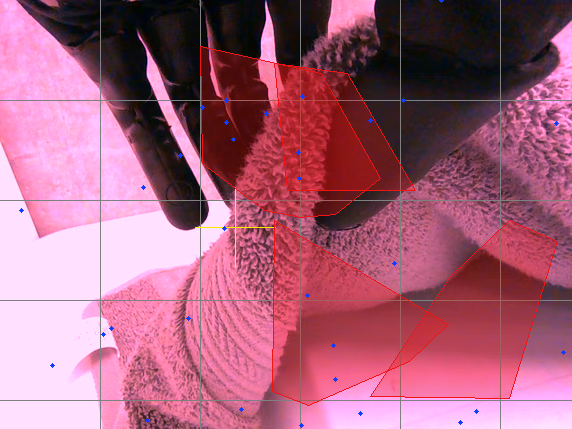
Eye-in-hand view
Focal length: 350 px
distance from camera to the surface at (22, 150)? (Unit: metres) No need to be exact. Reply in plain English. Estimated at 0.59 m.
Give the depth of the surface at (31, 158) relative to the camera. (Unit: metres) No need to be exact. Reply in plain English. I'd estimate 0.59 m.
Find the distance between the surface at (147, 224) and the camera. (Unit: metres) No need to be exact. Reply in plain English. Depth: 0.59 m.
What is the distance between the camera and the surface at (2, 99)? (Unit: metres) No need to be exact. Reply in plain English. That's 0.56 m.
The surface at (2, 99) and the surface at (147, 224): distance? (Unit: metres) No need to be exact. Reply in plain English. Looks like 0.30 m.
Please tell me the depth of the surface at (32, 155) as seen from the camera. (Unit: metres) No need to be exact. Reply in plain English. 0.59 m.
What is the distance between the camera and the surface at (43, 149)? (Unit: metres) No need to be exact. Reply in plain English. About 0.59 m from the camera.
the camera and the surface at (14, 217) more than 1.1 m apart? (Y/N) N
